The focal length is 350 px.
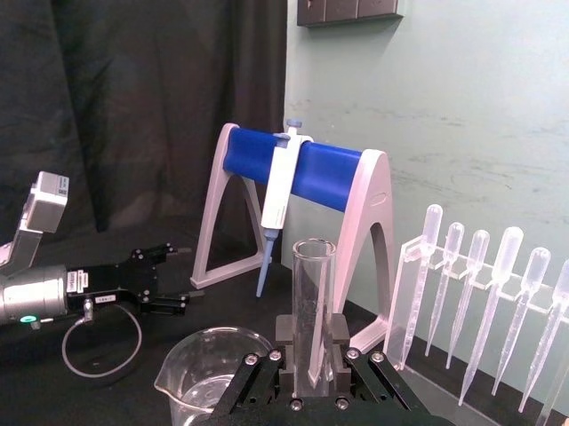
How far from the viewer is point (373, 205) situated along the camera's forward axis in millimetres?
381

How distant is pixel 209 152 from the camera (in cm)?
90.6

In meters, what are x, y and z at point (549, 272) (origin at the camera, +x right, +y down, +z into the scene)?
(0.480, 0.106, 0.626)

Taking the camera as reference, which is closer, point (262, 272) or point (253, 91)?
point (262, 272)

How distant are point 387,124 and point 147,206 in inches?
23.81

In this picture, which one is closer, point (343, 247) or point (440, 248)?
point (440, 248)

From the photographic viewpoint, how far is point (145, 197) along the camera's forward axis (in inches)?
33.83

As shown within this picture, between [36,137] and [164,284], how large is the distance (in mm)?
383

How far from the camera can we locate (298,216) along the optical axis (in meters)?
1.051

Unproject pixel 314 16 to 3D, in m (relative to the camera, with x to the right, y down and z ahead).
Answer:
(0.069, -0.444, 0.781)

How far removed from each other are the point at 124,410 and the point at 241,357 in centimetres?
15.7

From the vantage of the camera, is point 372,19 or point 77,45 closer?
point 77,45

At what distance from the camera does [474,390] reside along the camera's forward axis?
0.422 meters

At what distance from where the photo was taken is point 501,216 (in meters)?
0.656

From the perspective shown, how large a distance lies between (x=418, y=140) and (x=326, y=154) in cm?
40.6

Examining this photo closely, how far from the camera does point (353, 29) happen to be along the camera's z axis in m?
0.767

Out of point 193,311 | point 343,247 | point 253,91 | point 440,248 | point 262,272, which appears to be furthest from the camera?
point 253,91

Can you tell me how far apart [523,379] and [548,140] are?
0.483 metres

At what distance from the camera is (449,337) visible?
0.781 meters

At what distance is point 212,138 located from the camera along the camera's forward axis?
896 mm

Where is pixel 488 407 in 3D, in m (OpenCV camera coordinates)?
(0.238, 0.227, 0.404)

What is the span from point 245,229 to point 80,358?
0.639m

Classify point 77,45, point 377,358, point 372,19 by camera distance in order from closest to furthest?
1. point 377,358
2. point 77,45
3. point 372,19
